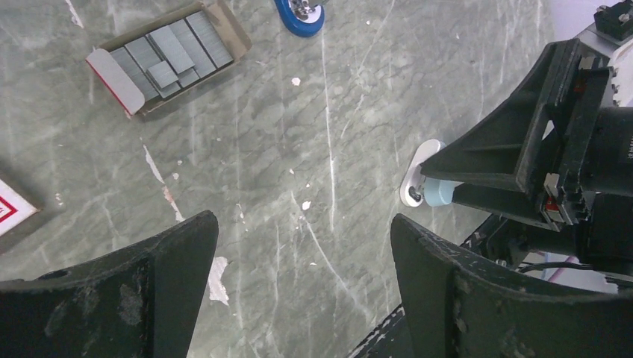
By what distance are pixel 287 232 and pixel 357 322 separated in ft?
0.354

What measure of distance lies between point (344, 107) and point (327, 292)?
15.4 centimetres

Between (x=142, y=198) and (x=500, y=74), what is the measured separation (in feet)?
1.402

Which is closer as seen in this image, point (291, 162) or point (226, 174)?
point (226, 174)

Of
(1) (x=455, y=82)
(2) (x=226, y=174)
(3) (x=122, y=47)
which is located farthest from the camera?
(1) (x=455, y=82)

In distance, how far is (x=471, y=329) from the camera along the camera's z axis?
72mm

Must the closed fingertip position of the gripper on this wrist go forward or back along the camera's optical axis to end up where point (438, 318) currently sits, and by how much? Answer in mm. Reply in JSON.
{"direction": "back", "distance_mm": 58}

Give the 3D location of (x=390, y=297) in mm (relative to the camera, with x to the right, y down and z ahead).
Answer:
(69, 109, 299)

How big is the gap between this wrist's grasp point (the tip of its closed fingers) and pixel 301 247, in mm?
104

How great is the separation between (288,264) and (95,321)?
0.589 feet

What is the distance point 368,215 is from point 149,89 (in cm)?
19.3

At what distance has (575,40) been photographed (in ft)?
0.654

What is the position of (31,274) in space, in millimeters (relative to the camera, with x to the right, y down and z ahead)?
(-144, 47, 162)

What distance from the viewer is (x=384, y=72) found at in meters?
0.295

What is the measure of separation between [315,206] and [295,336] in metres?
0.100

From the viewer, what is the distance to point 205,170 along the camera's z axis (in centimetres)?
20.9

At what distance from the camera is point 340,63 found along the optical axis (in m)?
0.268

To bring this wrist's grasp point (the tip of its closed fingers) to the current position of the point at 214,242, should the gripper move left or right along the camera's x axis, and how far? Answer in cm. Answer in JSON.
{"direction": "left", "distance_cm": 4.0}

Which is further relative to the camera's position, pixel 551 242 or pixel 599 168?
pixel 551 242

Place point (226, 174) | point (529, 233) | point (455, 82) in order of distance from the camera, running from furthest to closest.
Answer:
point (529, 233), point (455, 82), point (226, 174)

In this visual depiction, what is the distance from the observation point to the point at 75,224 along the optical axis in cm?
17.2

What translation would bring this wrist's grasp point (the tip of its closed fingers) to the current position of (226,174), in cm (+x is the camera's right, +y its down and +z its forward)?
(-5.4, -2.2, 6.7)

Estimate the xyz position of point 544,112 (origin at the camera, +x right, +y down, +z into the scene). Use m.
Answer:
(0.143, -0.042, 0.199)

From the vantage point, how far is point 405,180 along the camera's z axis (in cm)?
30.6

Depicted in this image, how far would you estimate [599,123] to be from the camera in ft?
0.656

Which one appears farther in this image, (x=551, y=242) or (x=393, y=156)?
(x=551, y=242)

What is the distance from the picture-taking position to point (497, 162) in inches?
8.66
